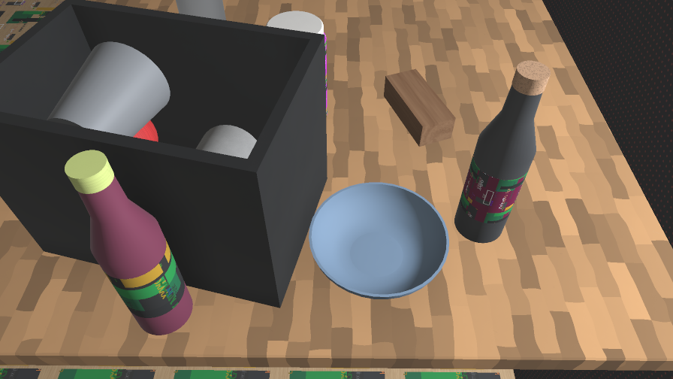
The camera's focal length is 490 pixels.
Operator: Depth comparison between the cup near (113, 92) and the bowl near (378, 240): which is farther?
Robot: the bowl
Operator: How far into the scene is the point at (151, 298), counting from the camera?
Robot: 472 mm
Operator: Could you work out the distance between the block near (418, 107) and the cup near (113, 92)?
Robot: 413 mm
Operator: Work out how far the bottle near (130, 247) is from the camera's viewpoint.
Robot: 419 mm
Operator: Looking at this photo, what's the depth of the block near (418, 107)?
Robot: 713 mm
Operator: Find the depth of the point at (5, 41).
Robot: 2409 mm
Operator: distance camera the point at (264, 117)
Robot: 602 mm
